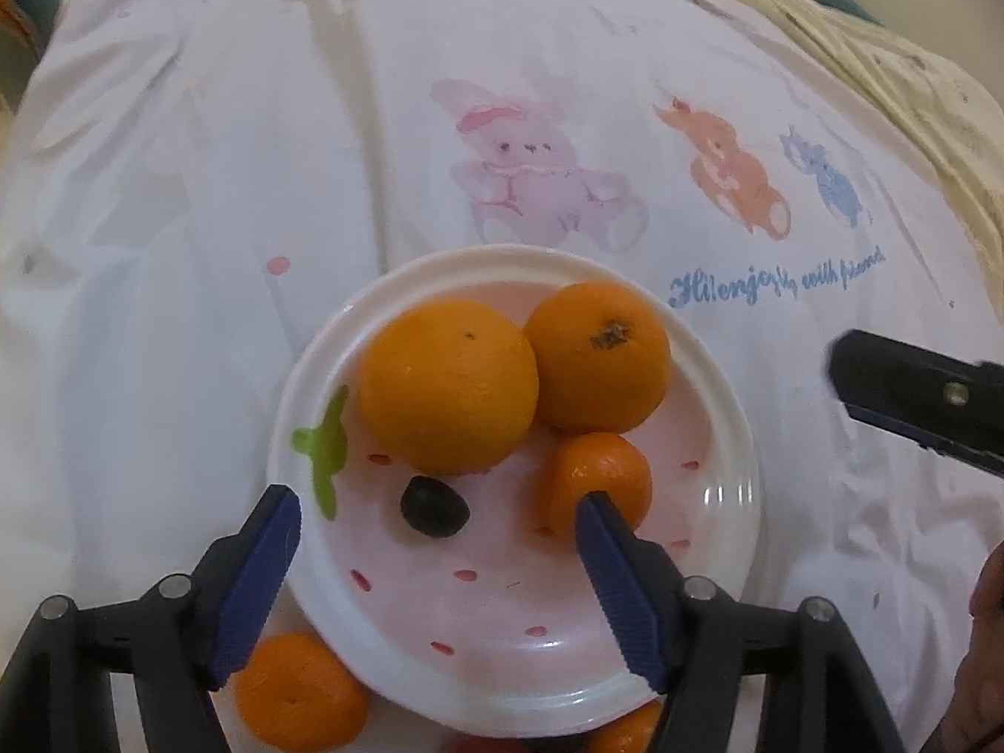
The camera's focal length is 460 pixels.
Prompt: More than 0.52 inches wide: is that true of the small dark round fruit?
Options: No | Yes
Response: Yes

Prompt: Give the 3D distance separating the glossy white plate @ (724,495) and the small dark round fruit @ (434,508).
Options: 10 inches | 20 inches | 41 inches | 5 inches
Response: 5 inches

